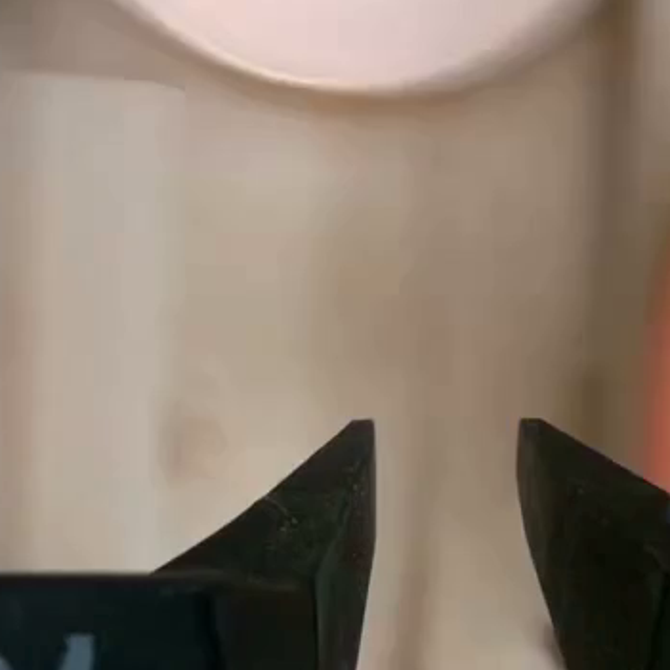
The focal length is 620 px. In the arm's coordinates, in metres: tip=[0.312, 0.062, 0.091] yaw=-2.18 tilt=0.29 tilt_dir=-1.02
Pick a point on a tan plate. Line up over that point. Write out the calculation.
Tan plate: at (333, 39)
Spot straight below the gripper: (392, 363)
Offset right in the image: about -0.019 m
Offset up in the image: about 0.101 m
Image right, in the arm's axes = (cos(yaw), sin(yaw)) = (cos(-2.18), sin(-2.18)) = (-0.572, -0.820)
Image up, in the arm's axes = (-sin(yaw), cos(yaw)) = (0.820, -0.572)
Move = offset right * image right + offset up * image up = -0.019 * (-0.572, -0.820) + 0.101 * (0.820, -0.572) = (0.094, -0.042) m
Target = tip + move = (0.312, 0.062) + (0.094, -0.042) = (0.406, 0.020) m
Length of the move = sqrt(0.094^2 + (-0.042)^2) = 0.103 m
Lined up to begin with (within 0.02 m)? 0.103 >= 0.02, so no
